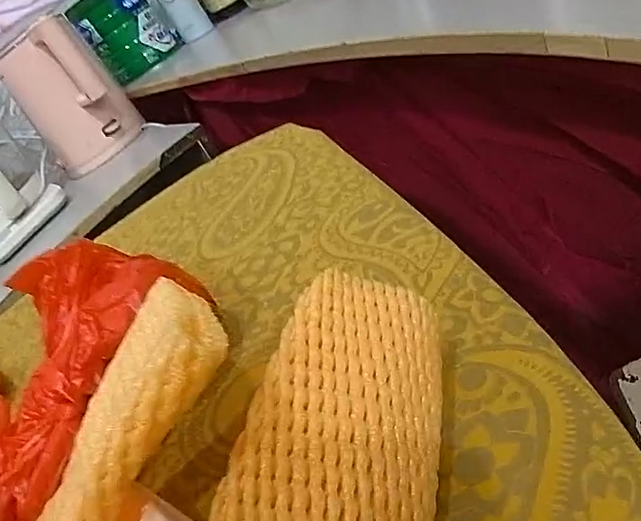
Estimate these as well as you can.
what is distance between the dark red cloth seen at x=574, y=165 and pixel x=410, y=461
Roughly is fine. About 44 cm.
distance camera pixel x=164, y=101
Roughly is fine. Roughly 84 cm from the viewpoint.
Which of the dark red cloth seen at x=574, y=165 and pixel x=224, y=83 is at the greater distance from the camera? Probably pixel x=224, y=83.
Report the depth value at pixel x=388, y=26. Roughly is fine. The camera is 46 cm from pixel x=388, y=26.
